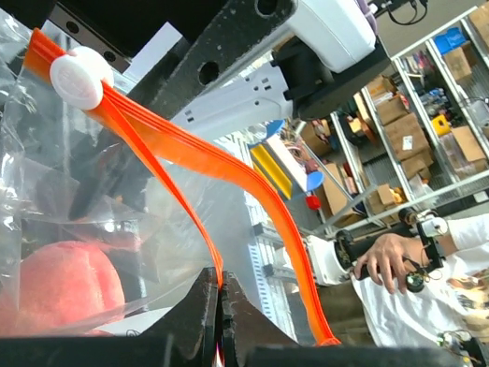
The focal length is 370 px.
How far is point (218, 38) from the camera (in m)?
0.143
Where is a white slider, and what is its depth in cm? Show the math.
Position in the image: (77, 74)
Edge pixels: (61, 96), (104, 59)
Apparent size = √((104 − 61)² + (96 − 59)²) = 57 px
Physical size ≈ 2.0 cm
Depth = focal length × physical size / apparent size = 370 × 2.0 / 57 = 13.0 cm
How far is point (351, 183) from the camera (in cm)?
355.9
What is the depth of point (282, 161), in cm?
231.8
